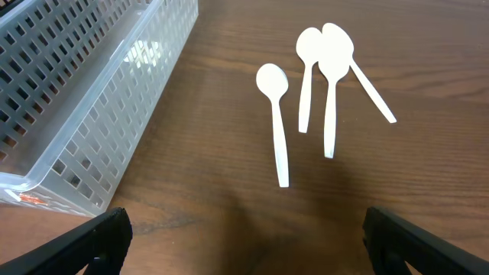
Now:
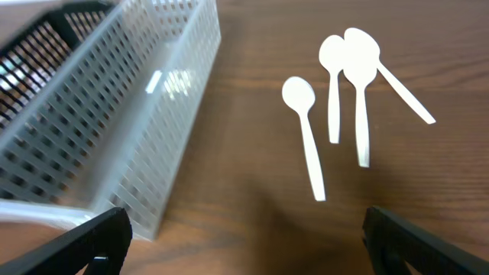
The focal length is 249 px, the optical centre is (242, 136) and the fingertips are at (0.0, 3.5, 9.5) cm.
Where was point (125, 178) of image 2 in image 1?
[75, 144]
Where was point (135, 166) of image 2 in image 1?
[88, 134]
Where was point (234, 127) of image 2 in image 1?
[204, 107]
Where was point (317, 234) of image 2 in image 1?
[277, 220]
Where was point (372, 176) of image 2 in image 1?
[335, 167]
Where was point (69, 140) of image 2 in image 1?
[10, 100]
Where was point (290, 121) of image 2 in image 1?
[261, 106]
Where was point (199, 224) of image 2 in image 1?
[156, 203]
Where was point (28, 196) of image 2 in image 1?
out of view
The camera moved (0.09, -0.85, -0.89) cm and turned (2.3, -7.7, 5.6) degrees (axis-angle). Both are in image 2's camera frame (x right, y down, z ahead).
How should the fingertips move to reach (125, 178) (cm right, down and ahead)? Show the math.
Match in image 1: (75, 144)
Lens distortion: small
Corrected for the turn = (75, 144) rotated by (-2.3, 7.7, -5.6) degrees = (121, 167)
Disparity in y = 167 - 178 = -11 px
Pixels from centre = 167 - 136 = 31 px
Depth = (focal length * move down - pixels from centre * move ahead) / disparity = (249 * (-0.85) - 31 * (-0.89)) / (-11) = (-211.65 - (-27.59)) / (-11) = -184.06 / (-11) = 16.7 cm
Right of the camera = (x - centre x) * depth / focal length = (125 - 242) * 16.7 / 249 = -7.8 cm
Down from the camera = (y - centre y) * depth / focal length = (178 - 136) * 16.7 / 249 = 2.8 cm
From the fingertips = (right, down, depth) - fingertips = (-7.8, 2.8, 16.7) - (0.0, 3.5, 9.5) = (-7.8, -0.7, 7.2) cm
Is that point where the fingertips would close? no
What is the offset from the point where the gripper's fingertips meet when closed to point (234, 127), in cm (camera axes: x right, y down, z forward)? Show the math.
Match in image 1: (204, 107)
Lens distortion: small
Corrected for the turn = (204, 107) rotated by (-2.3, 7.7, -5.6) degrees = (236, 120)
Disparity in y = 120 - 127 = -7 px, too small to triangulate
Estimated depth: about 28.5 cm
Right of the camera = (x - centre x) * depth / focal length = (234 - 242) * 28.5 / 249 = -0.9 cm
Down from the camera = (y - centre y) * depth / focal length = (127 - 136) * 28.5 / 249 = -1.0 cm
From the fingertips = (right, down, depth) - fingertips = (-0.9, -1.0, 28.5) - (0.0, 3.5, 9.5) = (-0.9, -4.5, 19.0) cm
Is that point where the fingertips would close? no
